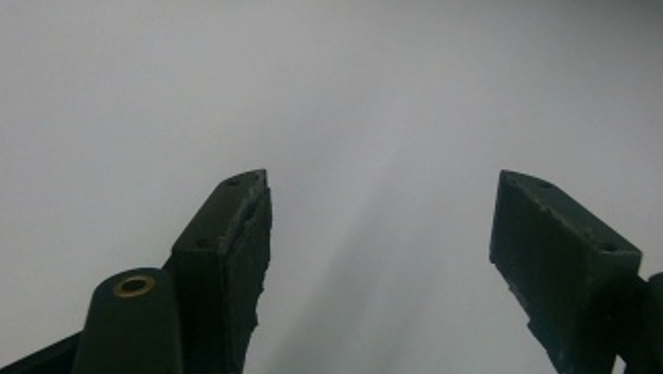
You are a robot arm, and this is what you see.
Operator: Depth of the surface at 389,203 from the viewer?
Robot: around 21.9 centimetres
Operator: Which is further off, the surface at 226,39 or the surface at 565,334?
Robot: the surface at 226,39
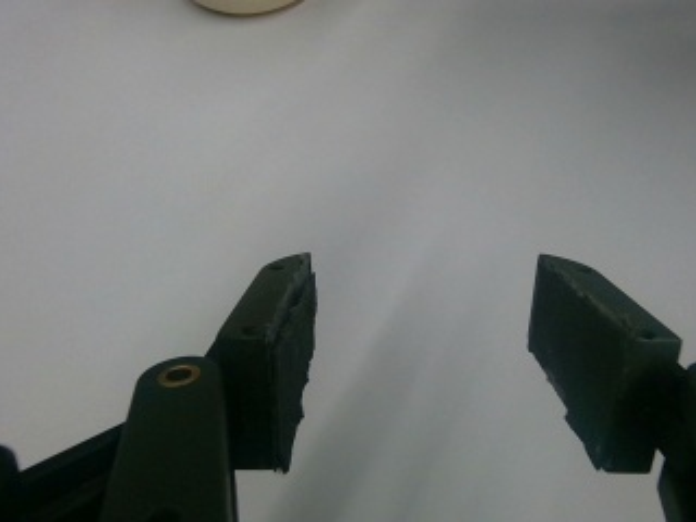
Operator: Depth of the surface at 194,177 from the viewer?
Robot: around 25.2 centimetres
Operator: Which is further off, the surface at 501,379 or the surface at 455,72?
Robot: the surface at 455,72
